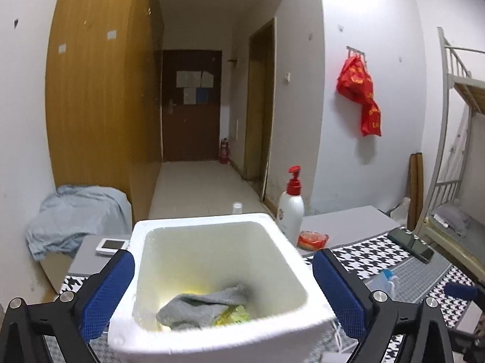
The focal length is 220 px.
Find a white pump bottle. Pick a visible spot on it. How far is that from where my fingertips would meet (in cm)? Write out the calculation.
Where the fingertips would meet: pixel (222, 243), depth ≈ 13.1 cm
White pump bottle: pixel (291, 214), depth ≈ 37.7 cm
Ahead = object depth - fingertip depth = 37.7 - 13.1 = 24.6 cm
Right of the fingertips ≈ 12.6 cm
Down from the fingertips ≈ 1.3 cm
Straight-line distance = √(ahead² + right² + down²) = √(24.6² + 12.6² + 1.3²) = 27.7 cm
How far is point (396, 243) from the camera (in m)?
0.443
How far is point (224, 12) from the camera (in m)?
2.526
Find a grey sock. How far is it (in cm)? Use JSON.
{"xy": [200, 308], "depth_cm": 23.4}
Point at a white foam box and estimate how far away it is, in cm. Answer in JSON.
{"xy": [221, 353], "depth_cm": 11.5}
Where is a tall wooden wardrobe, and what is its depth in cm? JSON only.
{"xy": [99, 84], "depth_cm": 103.8}
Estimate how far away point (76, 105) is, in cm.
104.5
